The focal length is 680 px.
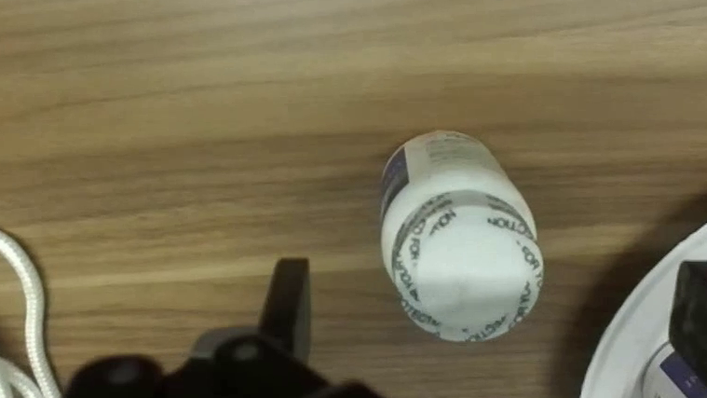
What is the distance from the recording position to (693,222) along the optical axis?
0.261m

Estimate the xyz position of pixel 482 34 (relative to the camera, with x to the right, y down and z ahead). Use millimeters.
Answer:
(46, -59, 244)

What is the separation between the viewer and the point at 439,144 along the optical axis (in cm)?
23.7

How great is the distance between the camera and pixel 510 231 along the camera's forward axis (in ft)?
0.580

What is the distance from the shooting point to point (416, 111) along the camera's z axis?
253 millimetres

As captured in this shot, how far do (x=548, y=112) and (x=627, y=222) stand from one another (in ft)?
0.178

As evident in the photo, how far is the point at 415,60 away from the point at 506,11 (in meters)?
0.036

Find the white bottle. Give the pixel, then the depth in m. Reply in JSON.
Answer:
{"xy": [465, 250], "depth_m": 0.178}

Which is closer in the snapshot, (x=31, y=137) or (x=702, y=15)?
(x=702, y=15)

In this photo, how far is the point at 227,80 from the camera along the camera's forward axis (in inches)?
9.91

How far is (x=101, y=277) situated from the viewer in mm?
277

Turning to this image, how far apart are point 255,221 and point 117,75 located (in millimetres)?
74

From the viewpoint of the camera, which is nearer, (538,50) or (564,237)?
(538,50)

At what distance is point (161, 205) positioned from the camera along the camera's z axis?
267 millimetres

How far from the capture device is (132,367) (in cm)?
10.9

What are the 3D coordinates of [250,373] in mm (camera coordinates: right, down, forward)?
(-16, 28, 110)

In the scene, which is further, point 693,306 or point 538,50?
point 538,50

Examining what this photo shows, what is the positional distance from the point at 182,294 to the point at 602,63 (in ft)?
0.605
